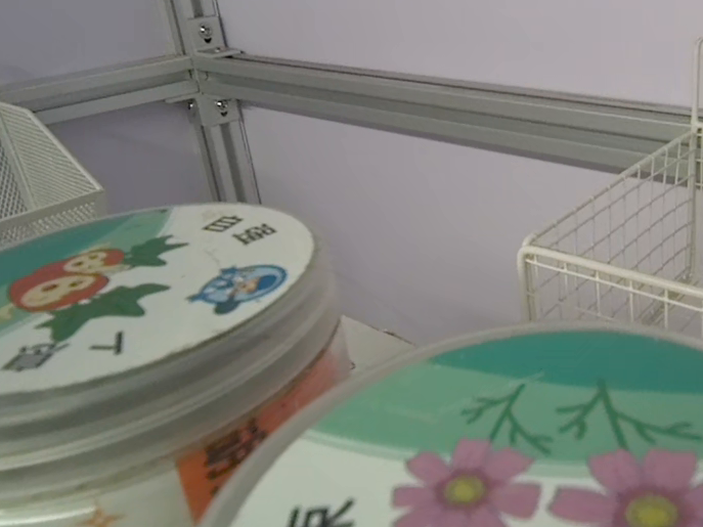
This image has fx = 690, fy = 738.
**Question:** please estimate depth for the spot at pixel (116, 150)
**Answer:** 683 millimetres

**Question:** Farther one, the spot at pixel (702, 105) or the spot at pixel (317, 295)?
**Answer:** The spot at pixel (702, 105)

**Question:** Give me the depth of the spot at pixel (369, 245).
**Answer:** 618 millimetres

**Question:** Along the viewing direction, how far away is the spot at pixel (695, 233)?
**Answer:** 348 millimetres

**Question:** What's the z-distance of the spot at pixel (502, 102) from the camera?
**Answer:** 420 millimetres

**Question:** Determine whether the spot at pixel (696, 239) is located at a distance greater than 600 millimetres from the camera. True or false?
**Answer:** False

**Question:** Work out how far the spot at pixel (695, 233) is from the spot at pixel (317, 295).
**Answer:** 281 millimetres

